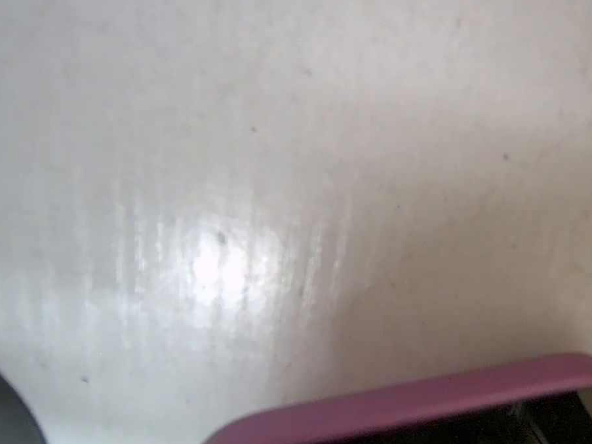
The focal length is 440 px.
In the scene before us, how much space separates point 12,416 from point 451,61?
0.108m

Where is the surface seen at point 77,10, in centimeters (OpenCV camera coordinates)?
(-3.0, -2.9, 8.0)

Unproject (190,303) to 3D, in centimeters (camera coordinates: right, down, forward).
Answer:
(-1.8, 1.4, 9.0)

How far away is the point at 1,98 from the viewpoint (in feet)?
0.288

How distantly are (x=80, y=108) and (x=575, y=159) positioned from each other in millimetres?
80

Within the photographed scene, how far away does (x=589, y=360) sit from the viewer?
2.67 inches

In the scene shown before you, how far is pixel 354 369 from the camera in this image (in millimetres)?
85

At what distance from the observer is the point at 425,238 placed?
7.4 centimetres

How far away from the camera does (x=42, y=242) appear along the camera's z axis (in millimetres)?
94

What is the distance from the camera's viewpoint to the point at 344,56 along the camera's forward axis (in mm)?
70

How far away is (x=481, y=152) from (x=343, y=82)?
2.4 cm

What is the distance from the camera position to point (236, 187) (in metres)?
0.081

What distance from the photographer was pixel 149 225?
0.088 m

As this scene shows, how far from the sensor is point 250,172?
0.261ft

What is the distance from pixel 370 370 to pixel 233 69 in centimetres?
5.5

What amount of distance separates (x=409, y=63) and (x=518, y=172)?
24 mm

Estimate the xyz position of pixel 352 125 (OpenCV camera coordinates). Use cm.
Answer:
(1.0, -1.4, 7.2)

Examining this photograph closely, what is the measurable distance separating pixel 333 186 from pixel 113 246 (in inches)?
1.61

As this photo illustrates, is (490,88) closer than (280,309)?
Yes

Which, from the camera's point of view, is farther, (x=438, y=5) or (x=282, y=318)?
(x=282, y=318)
